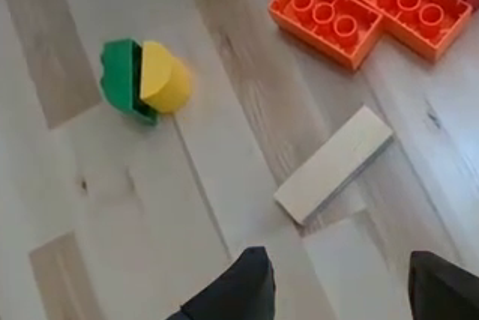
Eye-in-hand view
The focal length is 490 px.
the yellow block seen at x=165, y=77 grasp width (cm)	3.0
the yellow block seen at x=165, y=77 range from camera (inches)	11.8
